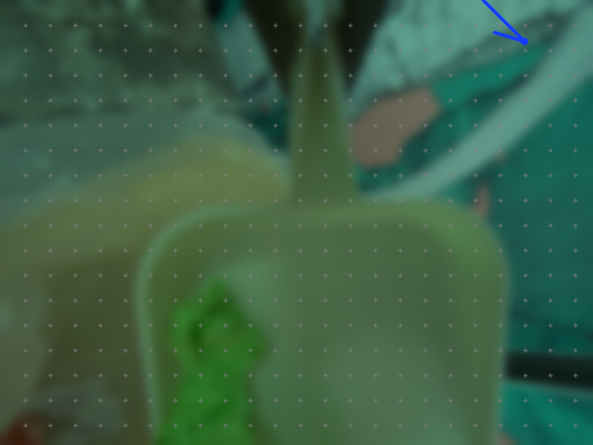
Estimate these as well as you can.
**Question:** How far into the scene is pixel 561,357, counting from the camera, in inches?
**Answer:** 13.2 inches

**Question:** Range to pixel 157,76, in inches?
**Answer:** 15.0 inches

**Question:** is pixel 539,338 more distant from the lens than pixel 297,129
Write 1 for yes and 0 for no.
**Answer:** 1

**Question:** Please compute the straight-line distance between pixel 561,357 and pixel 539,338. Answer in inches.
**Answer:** 1.3 inches

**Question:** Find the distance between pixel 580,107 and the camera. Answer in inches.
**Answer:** 10.3 inches

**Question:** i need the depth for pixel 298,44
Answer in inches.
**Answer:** 2.7 inches

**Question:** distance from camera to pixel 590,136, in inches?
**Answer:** 10.4 inches

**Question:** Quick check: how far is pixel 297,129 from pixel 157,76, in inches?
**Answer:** 15.8 inches

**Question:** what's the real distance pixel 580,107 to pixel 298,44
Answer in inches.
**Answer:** 15.2 inches

